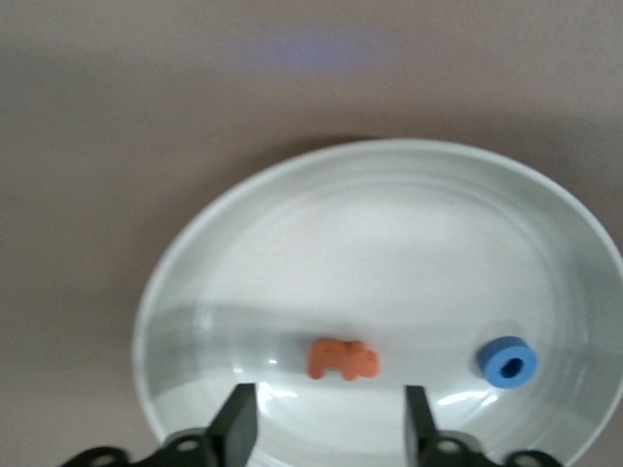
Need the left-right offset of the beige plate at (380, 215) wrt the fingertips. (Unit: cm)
Right by 1.8 centimetres
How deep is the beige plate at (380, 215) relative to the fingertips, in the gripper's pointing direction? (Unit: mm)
9 millimetres
